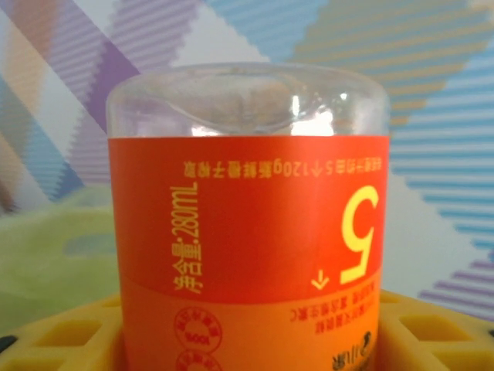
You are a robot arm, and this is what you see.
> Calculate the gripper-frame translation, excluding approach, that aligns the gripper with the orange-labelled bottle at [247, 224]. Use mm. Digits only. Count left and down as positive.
(+1, -46)
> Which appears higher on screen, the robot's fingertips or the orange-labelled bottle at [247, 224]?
The orange-labelled bottle at [247, 224]
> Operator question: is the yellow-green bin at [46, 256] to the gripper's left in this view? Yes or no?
Yes
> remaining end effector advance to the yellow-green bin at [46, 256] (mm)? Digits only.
88
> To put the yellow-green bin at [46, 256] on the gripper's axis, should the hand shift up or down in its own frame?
down
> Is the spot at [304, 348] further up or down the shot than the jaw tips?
Down
